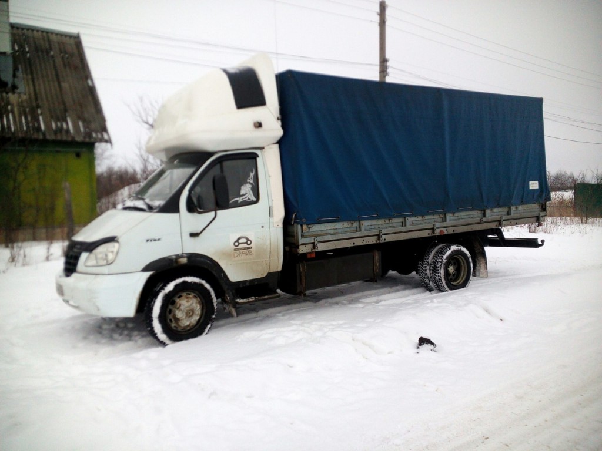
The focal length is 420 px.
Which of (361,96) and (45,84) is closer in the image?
(361,96)

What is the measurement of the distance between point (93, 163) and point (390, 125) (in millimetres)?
13386

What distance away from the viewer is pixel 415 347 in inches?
198

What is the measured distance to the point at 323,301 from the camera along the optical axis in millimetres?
7469

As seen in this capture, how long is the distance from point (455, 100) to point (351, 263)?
362 centimetres

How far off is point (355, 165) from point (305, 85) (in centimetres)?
142

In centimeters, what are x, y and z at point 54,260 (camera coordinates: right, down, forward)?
(-622, 88, 1068)

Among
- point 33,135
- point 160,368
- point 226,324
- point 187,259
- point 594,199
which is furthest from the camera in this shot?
point 594,199

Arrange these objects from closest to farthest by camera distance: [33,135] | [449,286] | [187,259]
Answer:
1. [187,259]
2. [449,286]
3. [33,135]

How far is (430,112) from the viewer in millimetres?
7375

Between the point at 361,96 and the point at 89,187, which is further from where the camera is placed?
the point at 89,187

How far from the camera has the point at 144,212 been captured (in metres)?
5.34

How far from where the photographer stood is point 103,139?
52.0 ft

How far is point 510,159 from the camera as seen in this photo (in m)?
8.49

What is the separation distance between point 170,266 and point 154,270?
190 mm

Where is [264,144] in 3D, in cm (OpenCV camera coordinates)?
(-51, -114, 592)

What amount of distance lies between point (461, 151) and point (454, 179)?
56 centimetres

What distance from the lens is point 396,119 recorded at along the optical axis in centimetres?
695

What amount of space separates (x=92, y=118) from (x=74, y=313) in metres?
11.7

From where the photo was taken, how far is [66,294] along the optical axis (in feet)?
17.1

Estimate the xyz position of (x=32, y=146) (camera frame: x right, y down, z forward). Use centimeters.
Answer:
(-913, -268, 1437)

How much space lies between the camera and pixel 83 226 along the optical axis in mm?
15641
